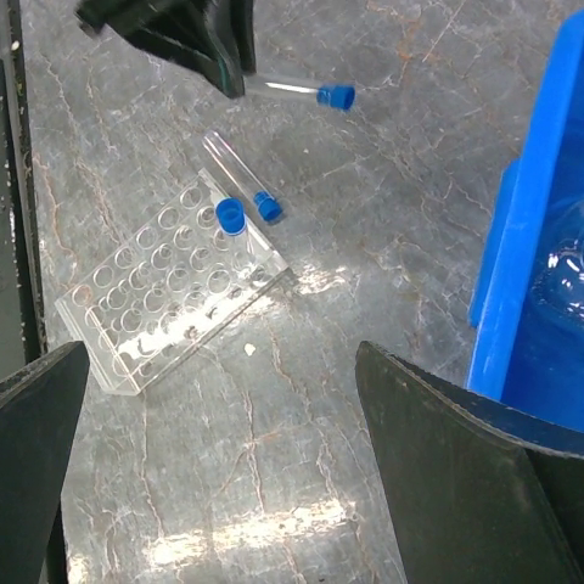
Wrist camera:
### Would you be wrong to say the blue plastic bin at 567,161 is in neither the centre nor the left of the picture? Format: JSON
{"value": "no"}

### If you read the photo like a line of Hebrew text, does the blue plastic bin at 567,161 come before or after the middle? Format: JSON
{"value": "before"}

